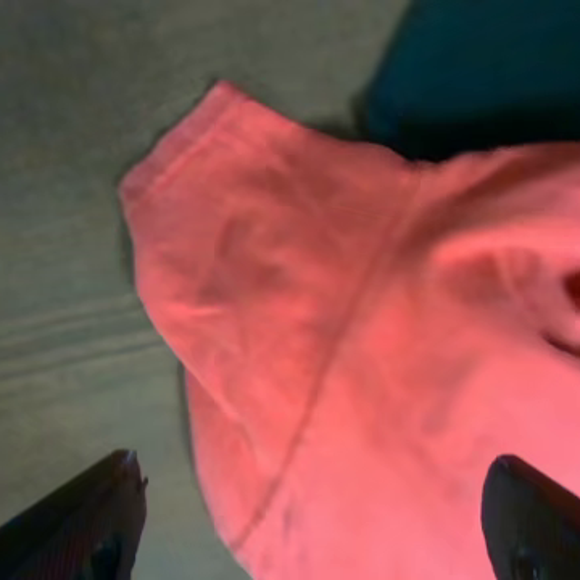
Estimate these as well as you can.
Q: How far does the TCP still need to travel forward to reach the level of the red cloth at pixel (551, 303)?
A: 14.7cm
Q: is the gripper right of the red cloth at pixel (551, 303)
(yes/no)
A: no
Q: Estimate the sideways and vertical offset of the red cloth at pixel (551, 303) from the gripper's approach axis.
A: right 11.1cm and down 3.6cm
